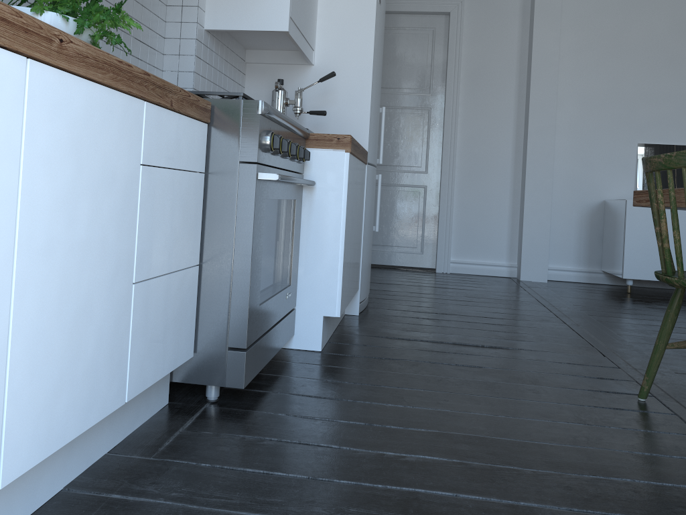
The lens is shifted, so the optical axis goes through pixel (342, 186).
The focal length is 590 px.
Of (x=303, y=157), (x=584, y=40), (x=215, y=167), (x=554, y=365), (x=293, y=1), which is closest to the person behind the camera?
(x=215, y=167)

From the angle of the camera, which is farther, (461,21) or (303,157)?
(461,21)

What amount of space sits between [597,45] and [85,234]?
5.09 m

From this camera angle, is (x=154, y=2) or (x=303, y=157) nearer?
(x=303, y=157)

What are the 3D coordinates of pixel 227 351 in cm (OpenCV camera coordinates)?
(-33, 47, 170)

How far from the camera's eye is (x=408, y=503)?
1.22m

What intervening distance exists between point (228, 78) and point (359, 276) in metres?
1.22

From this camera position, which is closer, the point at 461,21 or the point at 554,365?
the point at 554,365

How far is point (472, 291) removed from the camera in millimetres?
4268

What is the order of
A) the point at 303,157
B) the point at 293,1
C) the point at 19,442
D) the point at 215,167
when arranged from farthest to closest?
the point at 293,1
the point at 303,157
the point at 215,167
the point at 19,442

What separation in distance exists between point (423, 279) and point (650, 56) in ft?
9.18

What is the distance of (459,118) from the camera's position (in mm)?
5330

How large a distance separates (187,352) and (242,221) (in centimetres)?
39

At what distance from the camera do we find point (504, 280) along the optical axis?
5.00 m

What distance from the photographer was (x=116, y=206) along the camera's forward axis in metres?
1.22

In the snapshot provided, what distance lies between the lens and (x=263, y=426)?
1.58 meters

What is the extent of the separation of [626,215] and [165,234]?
4.11m

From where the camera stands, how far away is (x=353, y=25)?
10.5ft

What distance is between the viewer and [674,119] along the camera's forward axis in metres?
5.10

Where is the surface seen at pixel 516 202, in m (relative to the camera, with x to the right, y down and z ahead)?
(1.54, 0.13, 5.25)

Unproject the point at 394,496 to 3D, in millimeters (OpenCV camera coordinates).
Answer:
(110, 653, 1247)

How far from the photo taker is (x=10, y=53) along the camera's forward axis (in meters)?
0.88

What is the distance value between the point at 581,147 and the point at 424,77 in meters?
1.52
